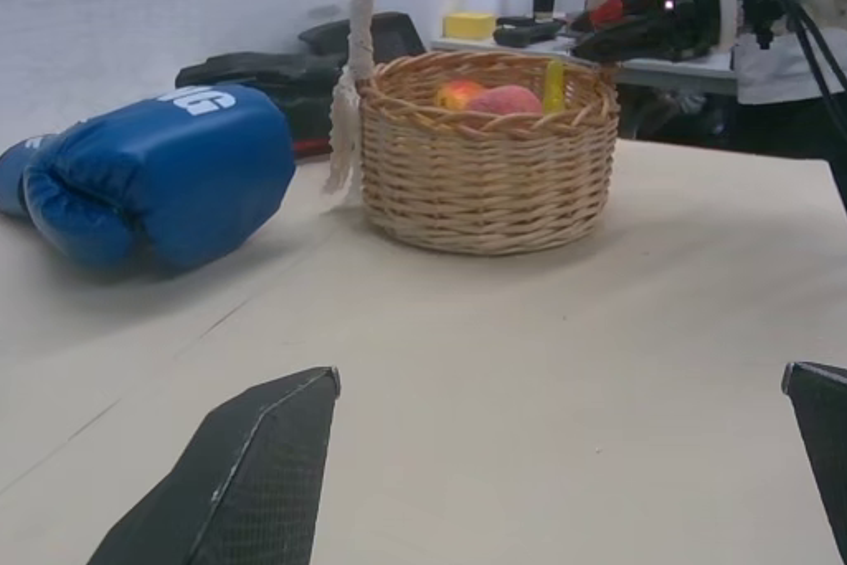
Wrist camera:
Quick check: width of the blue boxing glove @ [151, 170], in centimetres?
The blue boxing glove @ [151, 170]: about 10.7 centimetres.

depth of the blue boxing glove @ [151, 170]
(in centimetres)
Looks like 38.0 centimetres.

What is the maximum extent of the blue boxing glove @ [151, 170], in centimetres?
Around 16.1 centimetres long.

